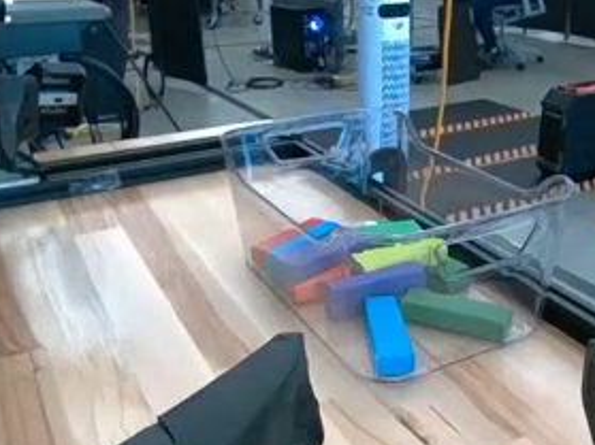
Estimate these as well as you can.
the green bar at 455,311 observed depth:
47.2 cm
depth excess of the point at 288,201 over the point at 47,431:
31.0 cm
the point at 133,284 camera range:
56.6 cm
